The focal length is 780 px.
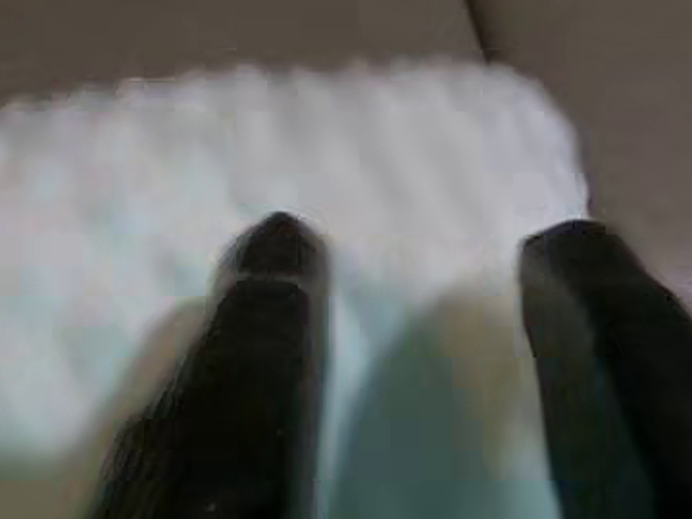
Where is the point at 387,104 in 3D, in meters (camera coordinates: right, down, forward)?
(0.009, -0.032, 0.159)

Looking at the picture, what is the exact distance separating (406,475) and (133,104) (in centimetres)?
8.4

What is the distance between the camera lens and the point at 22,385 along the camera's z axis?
0.10 m

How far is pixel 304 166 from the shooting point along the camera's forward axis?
0.475 feet

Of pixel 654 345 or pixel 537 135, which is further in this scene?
pixel 537 135

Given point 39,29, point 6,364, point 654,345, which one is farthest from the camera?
point 39,29

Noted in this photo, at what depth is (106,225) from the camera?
0.12 meters

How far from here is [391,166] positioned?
5.91 inches

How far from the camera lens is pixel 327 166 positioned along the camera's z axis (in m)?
0.15

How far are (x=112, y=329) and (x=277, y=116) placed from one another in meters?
0.05

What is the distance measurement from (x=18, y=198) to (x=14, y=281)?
0.052 feet

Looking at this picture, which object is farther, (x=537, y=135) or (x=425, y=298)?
(x=537, y=135)

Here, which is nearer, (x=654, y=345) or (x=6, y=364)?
(x=654, y=345)

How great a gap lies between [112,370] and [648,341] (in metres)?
0.07

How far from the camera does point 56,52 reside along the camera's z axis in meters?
0.33

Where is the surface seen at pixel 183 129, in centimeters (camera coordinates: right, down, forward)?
(-2.9, -2.3, 13.6)

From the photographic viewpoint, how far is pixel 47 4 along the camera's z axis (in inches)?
13.54

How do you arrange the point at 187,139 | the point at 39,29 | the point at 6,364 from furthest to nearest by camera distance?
the point at 39,29 → the point at 187,139 → the point at 6,364

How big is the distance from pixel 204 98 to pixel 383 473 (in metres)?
0.08

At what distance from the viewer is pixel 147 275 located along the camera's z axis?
0.12 m

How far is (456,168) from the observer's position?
6.01 inches

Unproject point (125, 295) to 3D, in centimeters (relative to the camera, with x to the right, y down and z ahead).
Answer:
(-3.2, 0.5, 11.5)
